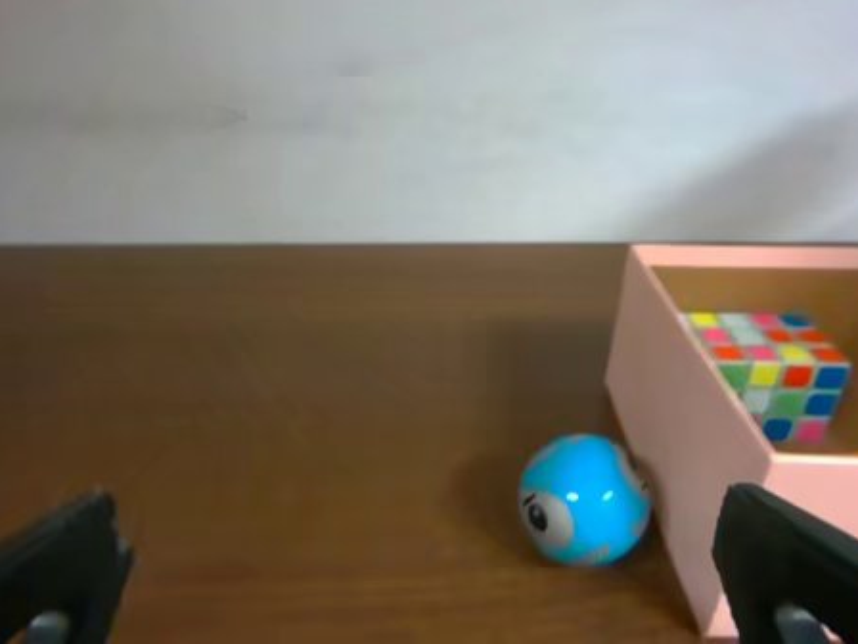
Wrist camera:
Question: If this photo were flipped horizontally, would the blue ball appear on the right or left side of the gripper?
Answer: left

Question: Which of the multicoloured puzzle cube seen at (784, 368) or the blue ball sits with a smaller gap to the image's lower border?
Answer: the blue ball

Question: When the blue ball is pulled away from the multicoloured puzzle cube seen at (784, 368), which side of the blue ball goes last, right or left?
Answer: right

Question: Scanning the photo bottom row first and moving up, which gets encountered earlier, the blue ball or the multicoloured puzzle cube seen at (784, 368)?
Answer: the blue ball

